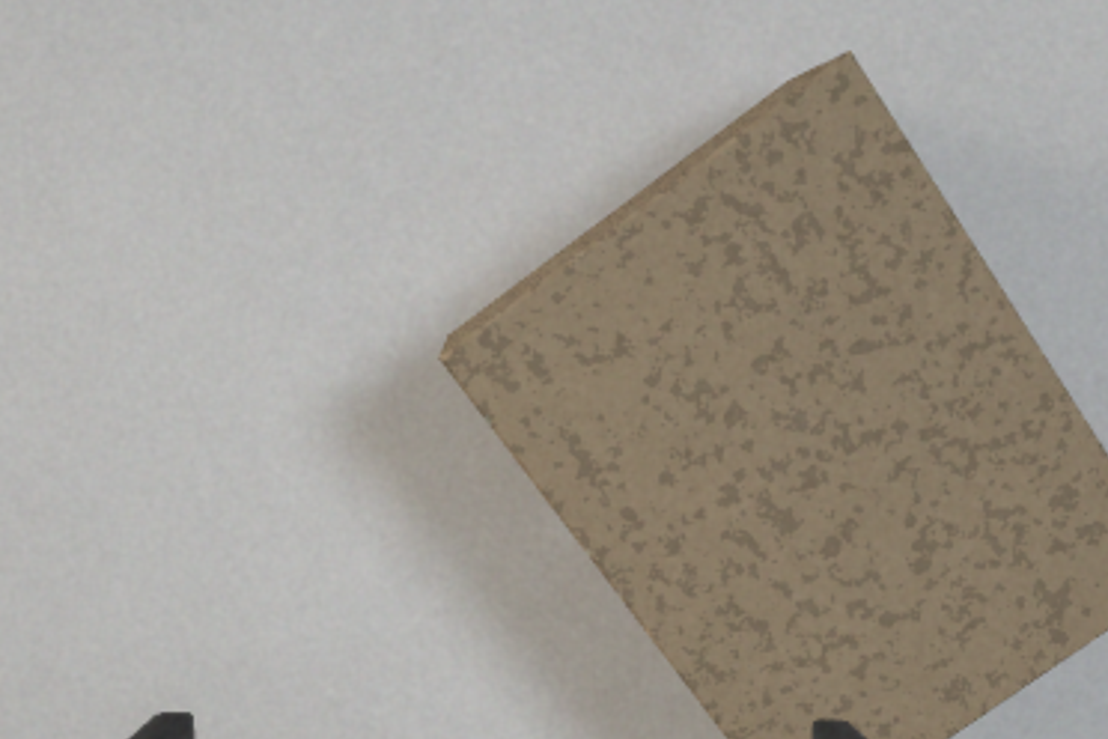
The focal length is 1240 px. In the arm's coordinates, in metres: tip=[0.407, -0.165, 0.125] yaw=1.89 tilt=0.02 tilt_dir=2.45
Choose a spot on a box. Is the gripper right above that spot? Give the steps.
Box: at (814, 442)
Spot straight below the gripper: (499, 480)
Gap right in the picture ≈ 0.054 m
Gap up in the picture ≈ 0.017 m
Picture right, in the arm's axes = (cos(yaw), sin(yaw)) = (cos(1.89), sin(1.89)) = (-0.314, 0.949)
Picture up, in the arm's axes = (-sin(yaw), cos(yaw)) = (-0.949, -0.314)
Move = gap right · picture right + gap up · picture up = 0.054 · (-0.314, 0.949) + 0.017 · (-0.949, -0.314) = (-0.033, 0.046) m
New position = tip + move = (0.407, -0.165) + (-0.033, 0.046) = (0.374, -0.119) m
Length of the move = √((-0.033)² + 0.046²) = 0.057 m
Lined up (within 0.02 m)? 0.057 ≥ 0.02, so no
